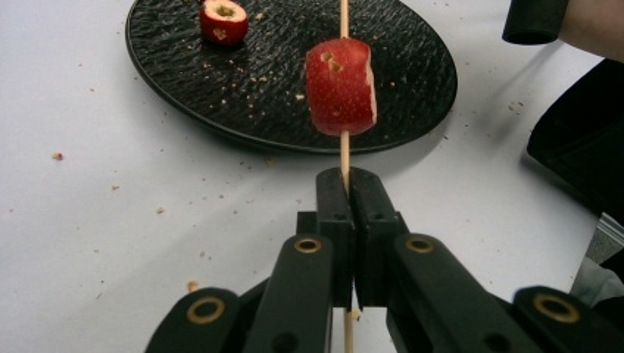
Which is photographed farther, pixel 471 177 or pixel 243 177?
pixel 471 177

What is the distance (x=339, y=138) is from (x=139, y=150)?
9.9cm

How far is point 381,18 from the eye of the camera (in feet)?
0.829

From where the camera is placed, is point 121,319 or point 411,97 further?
point 411,97

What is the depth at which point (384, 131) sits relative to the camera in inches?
6.68

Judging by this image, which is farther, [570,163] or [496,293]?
[570,163]

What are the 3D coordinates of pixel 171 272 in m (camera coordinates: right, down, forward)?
(-0.056, 0.038, 0.127)

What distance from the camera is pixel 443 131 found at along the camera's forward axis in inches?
8.22

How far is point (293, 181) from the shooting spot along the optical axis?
16.3 cm

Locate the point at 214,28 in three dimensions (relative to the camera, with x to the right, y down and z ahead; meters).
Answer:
(-0.059, -0.089, 0.192)

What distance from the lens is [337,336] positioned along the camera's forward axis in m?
0.118

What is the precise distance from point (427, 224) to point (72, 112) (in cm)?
19.2

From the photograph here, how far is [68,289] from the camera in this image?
0.117 meters

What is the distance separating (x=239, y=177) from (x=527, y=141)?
0.196 meters

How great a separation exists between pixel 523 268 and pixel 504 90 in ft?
0.514

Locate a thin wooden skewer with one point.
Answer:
(343,150)

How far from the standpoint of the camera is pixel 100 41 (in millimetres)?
200

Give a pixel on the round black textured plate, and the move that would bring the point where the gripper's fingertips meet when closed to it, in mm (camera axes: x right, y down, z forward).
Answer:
(411, 88), offset (54, -64, 92)

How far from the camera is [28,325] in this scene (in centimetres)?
10.8
